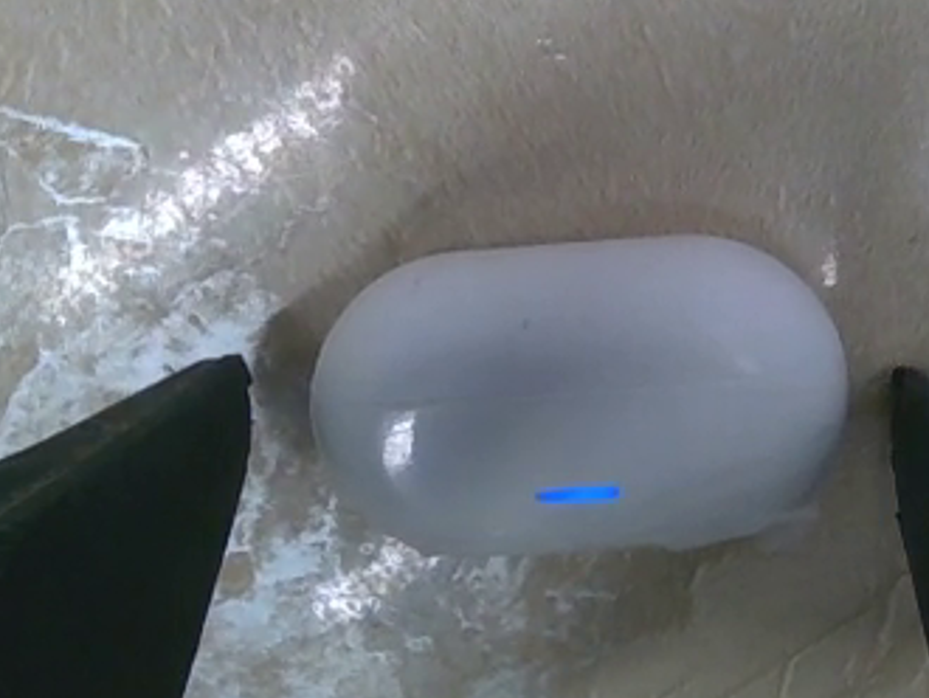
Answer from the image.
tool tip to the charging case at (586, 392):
1.8 centimeters
